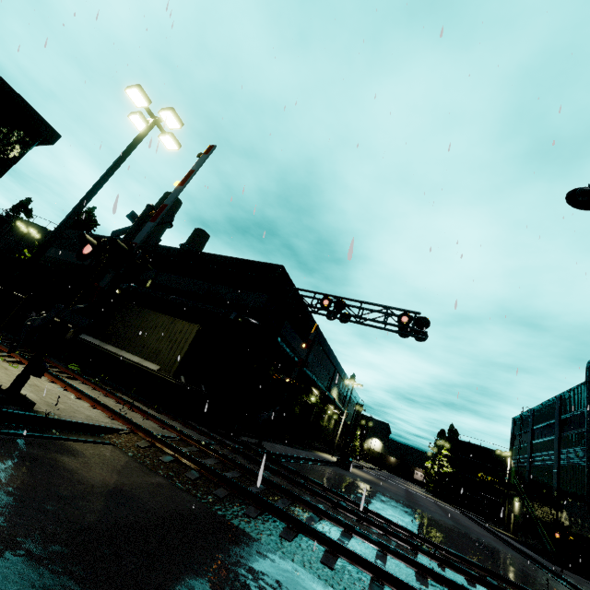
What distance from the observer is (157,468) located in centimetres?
624

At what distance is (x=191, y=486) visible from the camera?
19.8 feet

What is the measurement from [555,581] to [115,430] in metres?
23.5

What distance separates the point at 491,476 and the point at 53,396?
72.9 meters

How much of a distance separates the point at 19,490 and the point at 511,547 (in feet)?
110

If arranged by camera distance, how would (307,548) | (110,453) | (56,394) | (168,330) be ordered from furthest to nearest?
1. (168,330)
2. (56,394)
3. (110,453)
4. (307,548)

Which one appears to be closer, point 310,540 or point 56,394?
point 310,540

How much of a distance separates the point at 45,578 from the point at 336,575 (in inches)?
165

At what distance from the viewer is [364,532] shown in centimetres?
700

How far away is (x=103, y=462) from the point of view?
5.65 metres

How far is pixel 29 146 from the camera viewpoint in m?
15.7

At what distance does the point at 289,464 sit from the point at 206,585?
48.2ft

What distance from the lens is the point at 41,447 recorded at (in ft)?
16.8

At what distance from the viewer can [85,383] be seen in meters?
11.8

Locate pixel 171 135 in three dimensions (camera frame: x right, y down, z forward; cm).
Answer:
(-494, -642, 1184)

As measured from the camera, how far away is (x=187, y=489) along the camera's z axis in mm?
5848

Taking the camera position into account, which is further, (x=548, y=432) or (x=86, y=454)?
(x=548, y=432)

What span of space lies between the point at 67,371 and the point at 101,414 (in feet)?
20.2

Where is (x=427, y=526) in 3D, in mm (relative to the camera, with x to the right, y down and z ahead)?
(6905, 12102, 15398)

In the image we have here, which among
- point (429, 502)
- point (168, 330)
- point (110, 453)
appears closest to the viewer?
point (110, 453)

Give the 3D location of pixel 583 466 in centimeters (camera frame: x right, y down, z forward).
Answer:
(2449, 1462, 2508)

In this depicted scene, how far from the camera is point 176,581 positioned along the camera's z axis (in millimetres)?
3254
